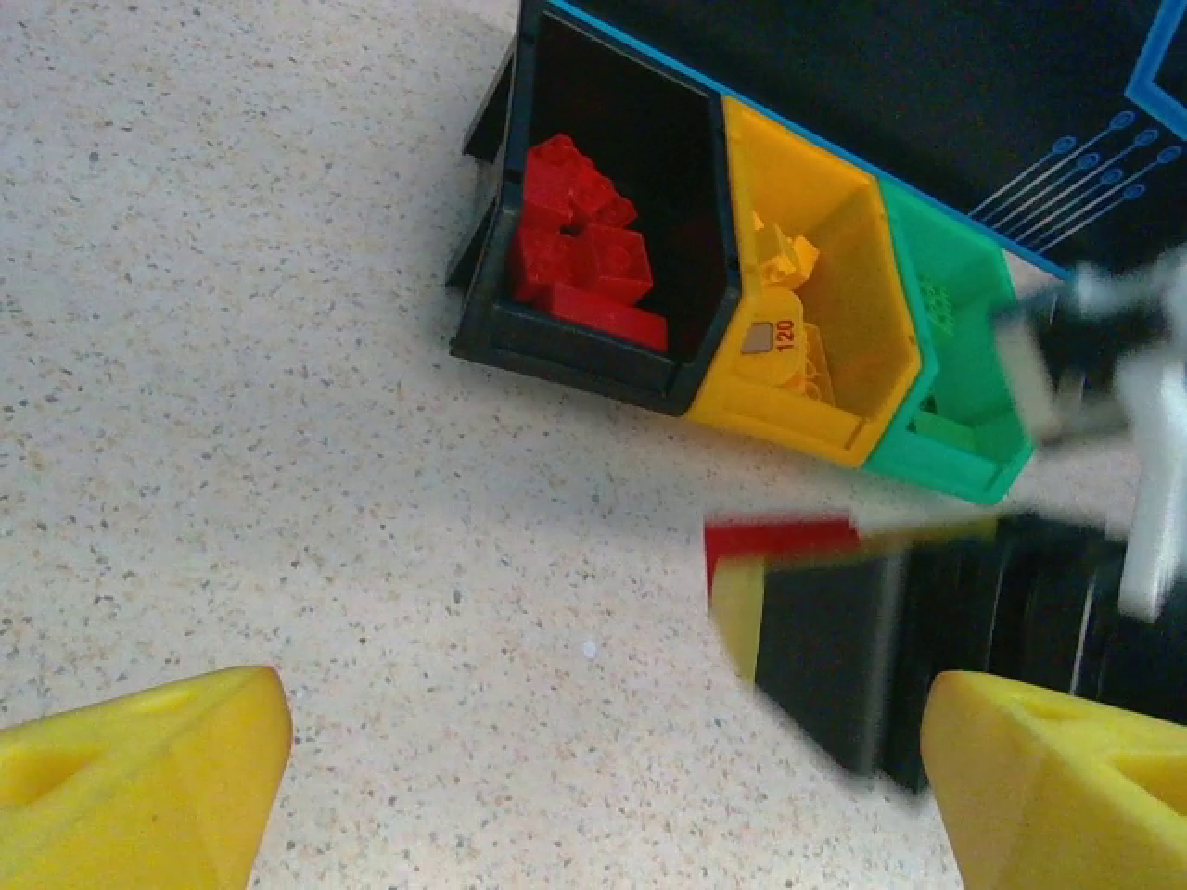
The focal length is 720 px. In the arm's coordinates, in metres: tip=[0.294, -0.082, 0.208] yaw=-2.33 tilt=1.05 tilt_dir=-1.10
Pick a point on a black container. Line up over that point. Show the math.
Black container: pixel (650, 125)
Spot straight below the gripper: (312, 773)
Offset right in the picture ≈ 0.111 m
Offset up in the picture ≈ 0.334 m
Picture right, in the arm's axes = (cos(yaw), sin(yaw)) = (cos(-2.33), sin(-2.33)) = (-0.688, -0.725)
Picture up, in the arm's axes = (-sin(yaw), cos(yaw)) = (0.725, -0.688)
Move = offset right × picture right + offset up × picture up = 0.111 × (-0.688, -0.725) + 0.334 × (0.725, -0.688) = (0.166, -0.310) m
Target = tip + move = (0.294, -0.082) + (0.166, -0.310) = (0.460, -0.392) m
Length of the move = √(0.166² + (-0.310)²) = 0.352 m
Already lined up (within 0.02 m)? 0.352 ≥ 0.02, so no
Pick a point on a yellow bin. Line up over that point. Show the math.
Yellow bin: pixel (792, 186)
Spot straight below the gripper: (312, 773)
Offset right in the picture ≈ 0.210 m
Offset up in the picture ≈ 0.334 m
Picture right, in the arm's axes = (cos(yaw), sin(yaw)) = (cos(-2.33), sin(-2.33)) = (-0.688, -0.725)
Picture up, in the arm's axes = (-sin(yaw), cos(yaw)) = (0.725, -0.688)
Move = offset right × picture right + offset up × picture up = 0.210 × (-0.688, -0.725) + 0.334 × (0.725, -0.688) = (0.098, -0.382) m
Target = tip + move = (0.294, -0.082) + (0.098, -0.382) = (0.392, -0.464) m
Length of the move = √(0.098² + (-0.382)²) = 0.394 m
Already lined up (within 0.02 m)? 0.394 ≥ 0.02, so no
